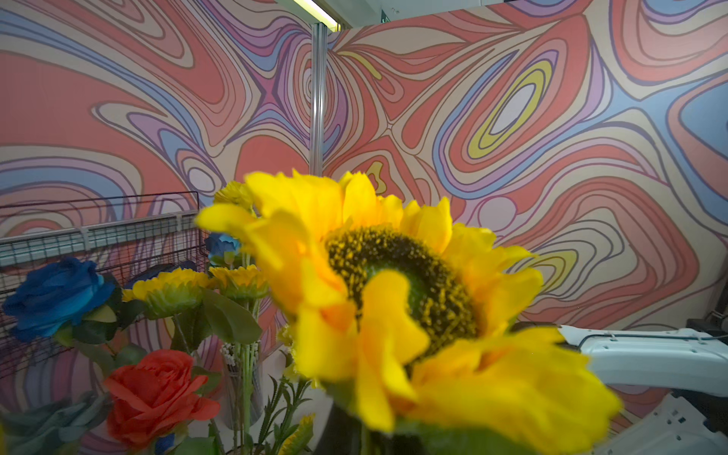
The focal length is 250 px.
Query: closer one? the point at (x=352, y=421) / the point at (x=152, y=432)
(1) the point at (x=152, y=432)
(2) the point at (x=352, y=421)
Result: (2)
Query: Of the point at (x=69, y=407) and the point at (x=420, y=71), which sits deeper in the scene?
(1) the point at (x=69, y=407)
(2) the point at (x=420, y=71)
Result: (2)
Query: What's the camera depth reading for the point at (x=305, y=40)?
(1) 4.8 inches
(2) 30.6 inches
(3) 8.9 inches
(4) 16.5 inches
Result: (2)
Query: How much distance lies between the point at (x=420, y=71) and the point at (x=152, y=432), point to point?
(1) 63.5 inches
(2) 15.3 inches
(3) 31.2 inches
Result: (3)
Query: How far off is the point at (x=649, y=189) from whoever took this picture?
(1) 30.3 inches
(2) 21.0 inches
Result: (2)
